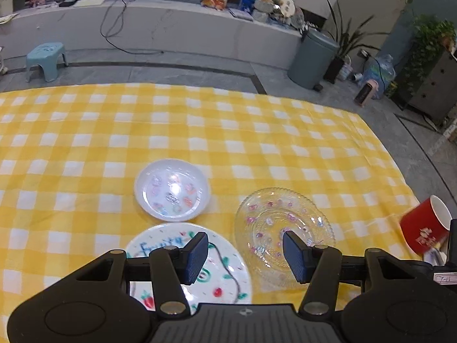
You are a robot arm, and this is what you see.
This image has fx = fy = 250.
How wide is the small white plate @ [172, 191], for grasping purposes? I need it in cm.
10
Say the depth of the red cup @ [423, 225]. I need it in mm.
365
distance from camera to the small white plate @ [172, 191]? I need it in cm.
32
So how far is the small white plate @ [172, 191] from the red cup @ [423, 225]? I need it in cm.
44
